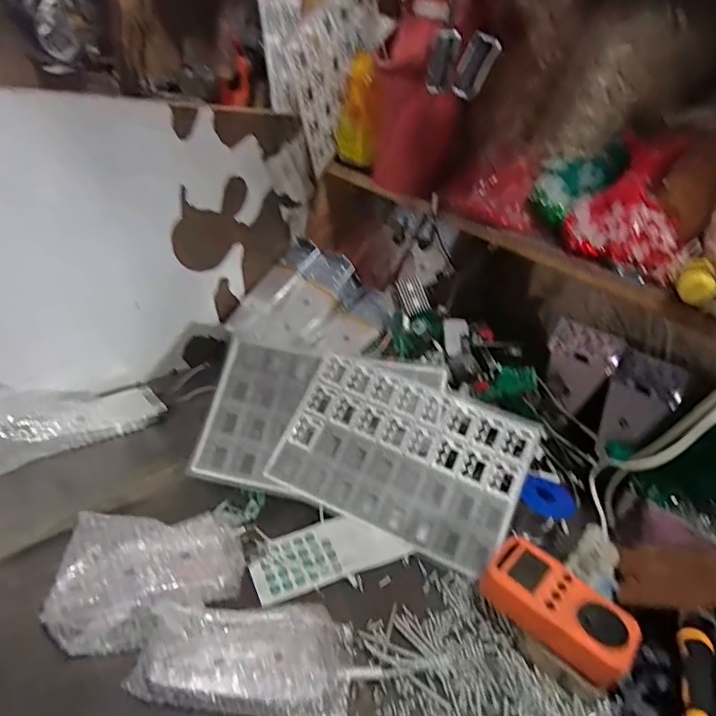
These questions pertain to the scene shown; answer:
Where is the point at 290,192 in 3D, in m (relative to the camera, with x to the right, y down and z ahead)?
(-0.096, -0.236, 0.707)

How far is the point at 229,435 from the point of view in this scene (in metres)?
0.552

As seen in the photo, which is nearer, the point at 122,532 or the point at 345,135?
the point at 122,532

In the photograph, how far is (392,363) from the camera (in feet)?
1.940

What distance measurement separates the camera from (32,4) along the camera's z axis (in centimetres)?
116.2

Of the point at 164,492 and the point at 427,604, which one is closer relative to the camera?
the point at 427,604

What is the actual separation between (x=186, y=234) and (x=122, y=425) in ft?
0.804

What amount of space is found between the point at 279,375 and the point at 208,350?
190 millimetres

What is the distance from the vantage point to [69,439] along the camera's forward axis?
0.555m

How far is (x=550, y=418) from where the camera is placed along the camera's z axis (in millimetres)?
618

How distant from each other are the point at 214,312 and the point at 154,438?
0.651 feet

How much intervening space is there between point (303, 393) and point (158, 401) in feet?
0.643

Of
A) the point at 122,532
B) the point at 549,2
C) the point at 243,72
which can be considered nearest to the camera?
the point at 122,532

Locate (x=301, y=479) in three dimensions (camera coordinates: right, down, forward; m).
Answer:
(-0.062, 0.134, 0.546)

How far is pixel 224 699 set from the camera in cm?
36.9

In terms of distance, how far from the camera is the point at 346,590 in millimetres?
475

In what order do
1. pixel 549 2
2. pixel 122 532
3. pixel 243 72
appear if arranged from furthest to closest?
pixel 243 72 > pixel 549 2 > pixel 122 532

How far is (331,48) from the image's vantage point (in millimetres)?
582

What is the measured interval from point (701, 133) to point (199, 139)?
1.674 ft

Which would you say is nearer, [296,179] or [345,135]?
[345,135]

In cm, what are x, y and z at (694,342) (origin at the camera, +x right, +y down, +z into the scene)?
(43.6, -2.0, 64.1)

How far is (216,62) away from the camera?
3.297 feet

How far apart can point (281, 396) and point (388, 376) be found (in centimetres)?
12.8
